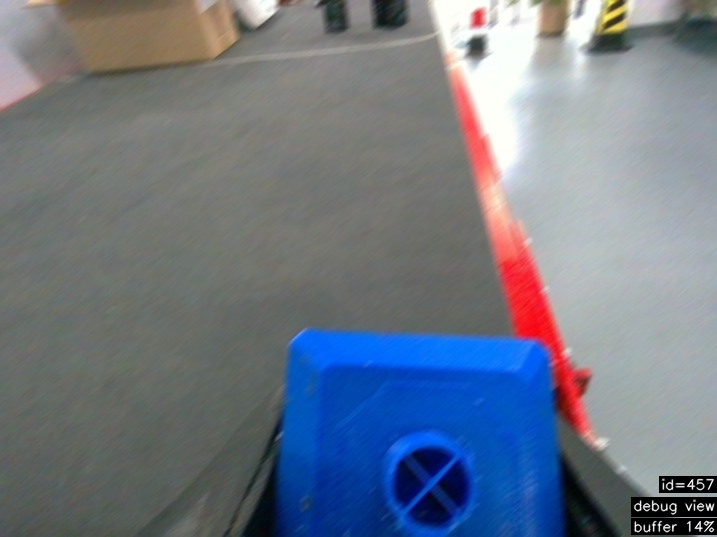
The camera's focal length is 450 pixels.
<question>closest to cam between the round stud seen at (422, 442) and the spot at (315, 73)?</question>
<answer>The round stud seen at (422, 442).</answer>
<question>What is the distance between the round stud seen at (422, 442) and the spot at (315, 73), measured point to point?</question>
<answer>Approx. 125.5 centimetres.</answer>
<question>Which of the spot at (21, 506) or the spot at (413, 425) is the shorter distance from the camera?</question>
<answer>The spot at (413, 425).</answer>
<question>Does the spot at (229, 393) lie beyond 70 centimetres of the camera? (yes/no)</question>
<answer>No.</answer>
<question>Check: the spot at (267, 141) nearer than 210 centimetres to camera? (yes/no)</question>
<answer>Yes.</answer>
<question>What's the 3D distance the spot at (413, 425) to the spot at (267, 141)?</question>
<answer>Approx. 87.5 centimetres.</answer>
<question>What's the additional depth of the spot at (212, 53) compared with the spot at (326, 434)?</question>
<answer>Approx. 135.4 centimetres.</answer>
